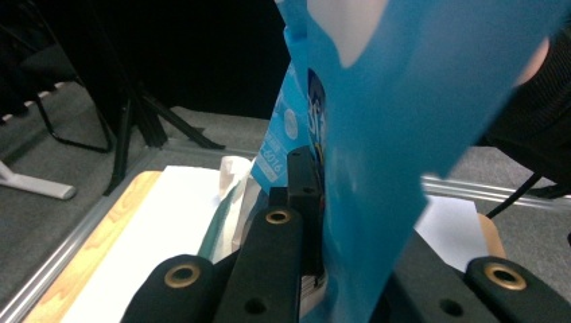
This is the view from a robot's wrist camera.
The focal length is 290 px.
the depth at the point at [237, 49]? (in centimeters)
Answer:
~110.4 centimeters
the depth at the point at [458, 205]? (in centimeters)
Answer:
~42.2 centimeters
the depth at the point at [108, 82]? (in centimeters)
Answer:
~124.5 centimeters
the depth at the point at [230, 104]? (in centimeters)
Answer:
~131.6 centimeters
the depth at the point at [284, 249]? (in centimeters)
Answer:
~6.4 centimeters
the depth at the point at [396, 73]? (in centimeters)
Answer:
~4.4 centimeters
